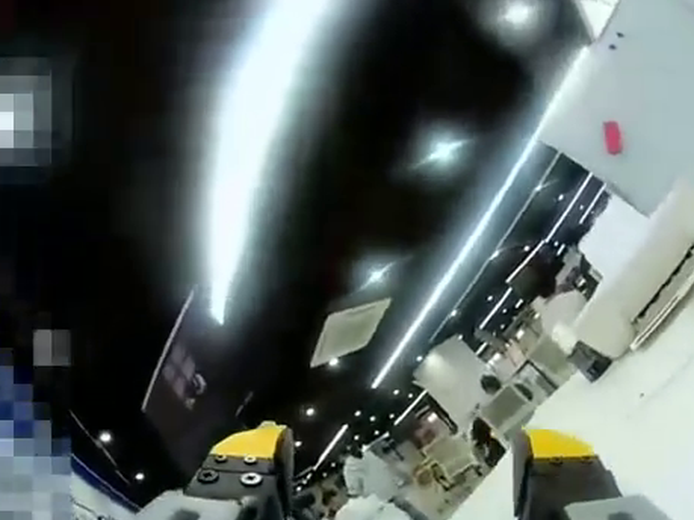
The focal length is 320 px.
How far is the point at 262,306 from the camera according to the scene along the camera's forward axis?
2879 mm

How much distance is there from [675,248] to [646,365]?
271mm

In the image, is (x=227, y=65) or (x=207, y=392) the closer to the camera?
(x=207, y=392)

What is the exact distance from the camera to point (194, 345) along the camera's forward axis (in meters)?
0.803

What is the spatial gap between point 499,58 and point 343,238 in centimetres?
246.5

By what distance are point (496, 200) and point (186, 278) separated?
3.605 meters

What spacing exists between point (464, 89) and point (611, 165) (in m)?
2.391

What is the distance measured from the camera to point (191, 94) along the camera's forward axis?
5.087 feet

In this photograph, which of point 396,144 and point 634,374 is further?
point 396,144

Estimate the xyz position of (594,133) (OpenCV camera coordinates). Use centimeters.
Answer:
(74.5, -42.6, 71.5)

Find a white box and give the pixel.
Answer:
[656,111]

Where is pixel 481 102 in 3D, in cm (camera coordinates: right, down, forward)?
(130.8, -168.1, 279.9)

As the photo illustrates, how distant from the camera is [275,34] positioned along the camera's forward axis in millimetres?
1486

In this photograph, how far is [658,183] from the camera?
56.5cm

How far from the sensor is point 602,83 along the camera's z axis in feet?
2.175

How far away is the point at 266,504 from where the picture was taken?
0.063 metres

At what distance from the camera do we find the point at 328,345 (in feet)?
11.196

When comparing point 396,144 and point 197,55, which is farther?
point 396,144
